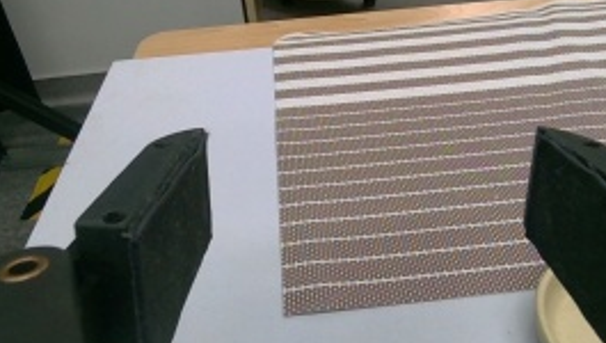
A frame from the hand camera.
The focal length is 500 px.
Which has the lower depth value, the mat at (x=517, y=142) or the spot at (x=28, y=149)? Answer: the mat at (x=517, y=142)
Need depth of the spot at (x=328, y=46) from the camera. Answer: 38.4 centimeters
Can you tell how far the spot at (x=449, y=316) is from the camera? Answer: 20.3 centimeters
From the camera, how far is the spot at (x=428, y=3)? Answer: 185.7 centimeters
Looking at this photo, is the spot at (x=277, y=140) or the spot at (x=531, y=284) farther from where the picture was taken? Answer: the spot at (x=277, y=140)
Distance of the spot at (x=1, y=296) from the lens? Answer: 6.2 centimeters
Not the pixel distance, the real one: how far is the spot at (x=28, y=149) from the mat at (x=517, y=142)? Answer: 133.2 centimeters
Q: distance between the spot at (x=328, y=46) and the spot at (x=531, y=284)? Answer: 23.9 centimeters
